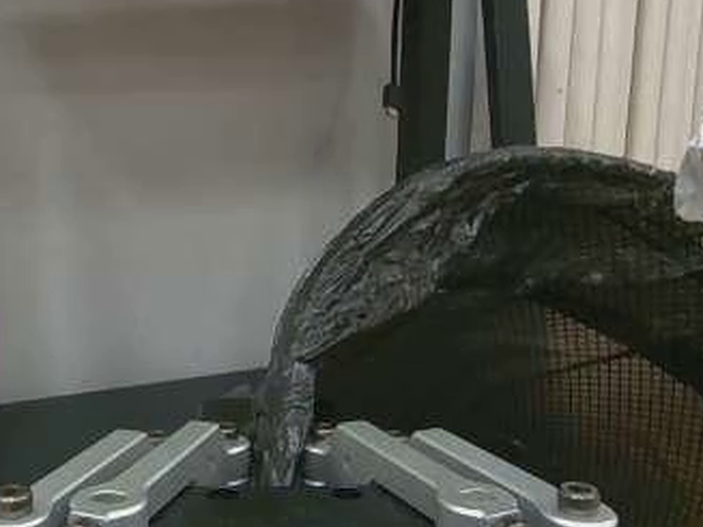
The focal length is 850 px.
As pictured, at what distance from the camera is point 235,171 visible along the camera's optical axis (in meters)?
0.995

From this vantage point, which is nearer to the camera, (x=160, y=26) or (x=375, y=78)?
(x=160, y=26)

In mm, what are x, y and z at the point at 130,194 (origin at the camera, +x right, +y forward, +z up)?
(-254, 945, 78)

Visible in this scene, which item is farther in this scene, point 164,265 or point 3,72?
point 164,265

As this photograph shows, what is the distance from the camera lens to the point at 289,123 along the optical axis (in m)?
1.011

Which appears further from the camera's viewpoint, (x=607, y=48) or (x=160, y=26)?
(x=607, y=48)

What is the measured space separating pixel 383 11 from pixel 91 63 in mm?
361

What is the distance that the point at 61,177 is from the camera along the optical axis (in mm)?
905

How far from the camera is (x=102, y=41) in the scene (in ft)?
2.910

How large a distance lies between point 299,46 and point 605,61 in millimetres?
345

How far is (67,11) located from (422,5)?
0.383 meters

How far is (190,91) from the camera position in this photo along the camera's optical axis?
0.946m

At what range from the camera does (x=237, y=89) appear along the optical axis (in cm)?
97.1

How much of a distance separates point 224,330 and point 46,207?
0.267m

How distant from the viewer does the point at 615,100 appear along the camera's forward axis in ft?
3.337

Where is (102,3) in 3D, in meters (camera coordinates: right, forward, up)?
(-0.269, 0.877, 0.282)

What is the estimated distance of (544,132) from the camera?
38.90 inches

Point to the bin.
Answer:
[542, 336]
